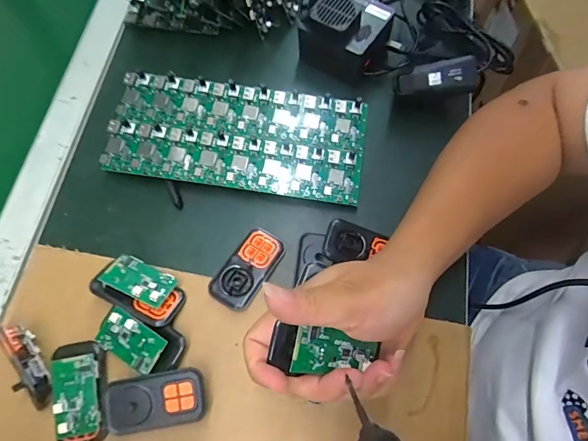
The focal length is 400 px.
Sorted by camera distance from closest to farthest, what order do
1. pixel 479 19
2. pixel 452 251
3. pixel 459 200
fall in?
pixel 452 251 → pixel 459 200 → pixel 479 19

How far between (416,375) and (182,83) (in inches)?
13.78

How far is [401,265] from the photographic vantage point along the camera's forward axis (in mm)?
265

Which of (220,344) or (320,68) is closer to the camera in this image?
(220,344)

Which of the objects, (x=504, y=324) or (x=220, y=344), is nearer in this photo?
(x=220, y=344)

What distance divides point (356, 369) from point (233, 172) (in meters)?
0.22

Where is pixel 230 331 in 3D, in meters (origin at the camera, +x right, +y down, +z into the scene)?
(-0.053, 0.093, 0.340)

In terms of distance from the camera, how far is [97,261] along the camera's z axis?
363 millimetres

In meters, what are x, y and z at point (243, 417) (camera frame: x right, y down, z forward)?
(-0.040, 0.157, 0.322)

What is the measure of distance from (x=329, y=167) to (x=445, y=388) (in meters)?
0.21

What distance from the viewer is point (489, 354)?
42.6cm

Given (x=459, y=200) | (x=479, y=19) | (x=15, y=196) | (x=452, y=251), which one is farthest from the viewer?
(x=479, y=19)

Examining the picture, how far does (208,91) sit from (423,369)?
1.071 feet

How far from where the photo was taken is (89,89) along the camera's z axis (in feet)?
1.43

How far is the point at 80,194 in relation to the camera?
0.40 metres

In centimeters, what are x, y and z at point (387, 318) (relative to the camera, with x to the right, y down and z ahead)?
(5.5, 5.7, 23.7)

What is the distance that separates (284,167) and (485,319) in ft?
0.97

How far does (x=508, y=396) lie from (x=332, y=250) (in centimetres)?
20.7

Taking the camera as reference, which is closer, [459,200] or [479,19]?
[459,200]

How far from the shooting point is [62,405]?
11.95 inches

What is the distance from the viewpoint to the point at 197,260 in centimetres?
37.8

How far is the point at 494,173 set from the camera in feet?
1.12

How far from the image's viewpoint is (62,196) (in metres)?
0.40
